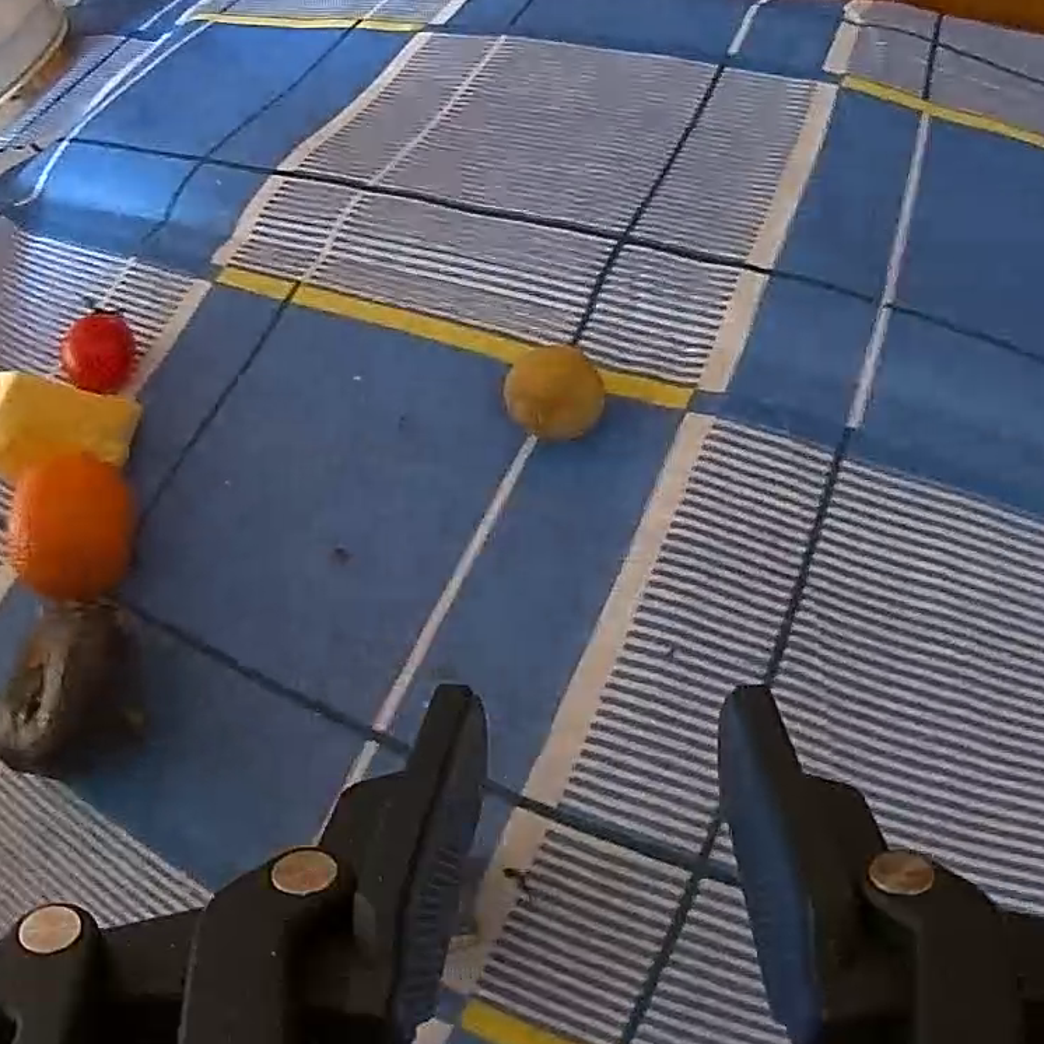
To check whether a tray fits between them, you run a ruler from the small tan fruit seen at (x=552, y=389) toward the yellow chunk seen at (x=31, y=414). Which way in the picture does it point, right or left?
Left.
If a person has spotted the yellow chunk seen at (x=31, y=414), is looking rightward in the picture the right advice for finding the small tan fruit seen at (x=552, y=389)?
Yes.
